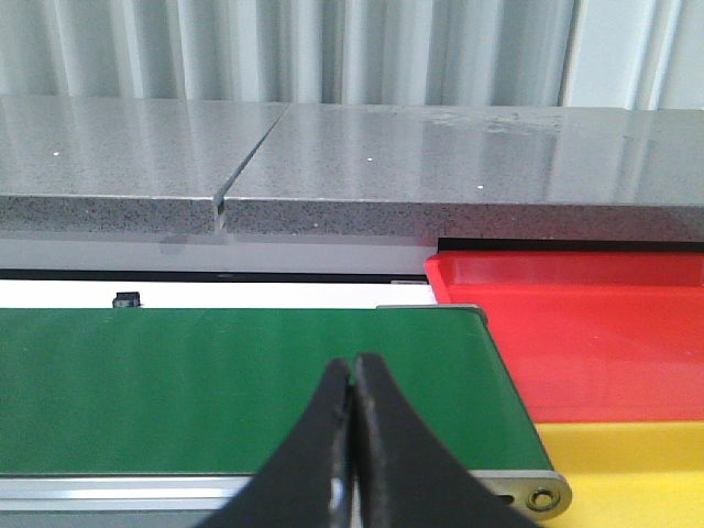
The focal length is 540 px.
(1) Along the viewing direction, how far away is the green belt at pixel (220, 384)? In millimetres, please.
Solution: 298 millimeters
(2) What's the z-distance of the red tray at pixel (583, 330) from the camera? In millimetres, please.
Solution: 479 millimeters
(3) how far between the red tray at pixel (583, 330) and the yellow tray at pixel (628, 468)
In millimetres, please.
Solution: 170 millimeters
